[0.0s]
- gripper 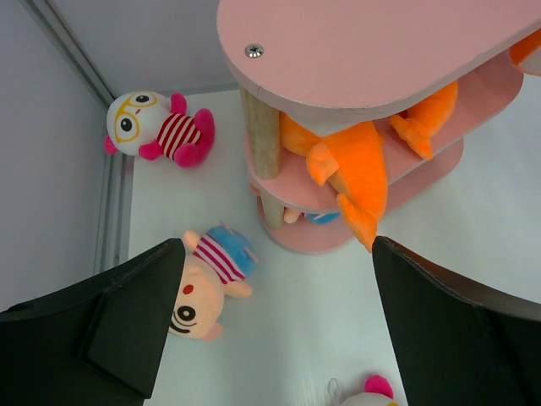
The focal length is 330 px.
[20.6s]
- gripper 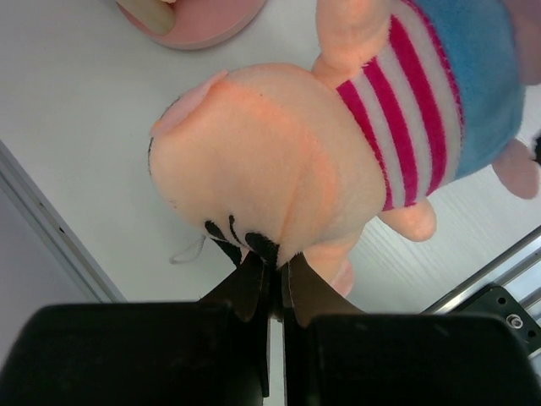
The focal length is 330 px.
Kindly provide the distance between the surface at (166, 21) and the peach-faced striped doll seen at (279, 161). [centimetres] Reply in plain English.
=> A straight line from the surface at (166, 21) to the peach-faced striped doll seen at (279, 161) would be 29.0 centimetres long.
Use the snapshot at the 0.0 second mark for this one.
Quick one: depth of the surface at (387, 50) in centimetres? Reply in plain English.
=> The camera depth at the surface at (387, 50) is 22.1 centimetres.
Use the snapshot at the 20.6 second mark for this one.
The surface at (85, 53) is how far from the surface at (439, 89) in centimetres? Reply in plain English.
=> A straight line from the surface at (439, 89) to the surface at (85, 53) would be 40.6 centimetres long.
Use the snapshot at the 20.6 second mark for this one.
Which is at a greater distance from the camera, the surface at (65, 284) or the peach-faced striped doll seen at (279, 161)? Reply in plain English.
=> Of the two, the surface at (65, 284) and the peach-faced striped doll seen at (279, 161), the farther is the surface at (65, 284).
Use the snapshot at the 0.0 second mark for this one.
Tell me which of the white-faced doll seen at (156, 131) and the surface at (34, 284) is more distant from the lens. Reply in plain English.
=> Given the white-faced doll seen at (156, 131) and the surface at (34, 284), the farther one from the lens is the white-faced doll seen at (156, 131).
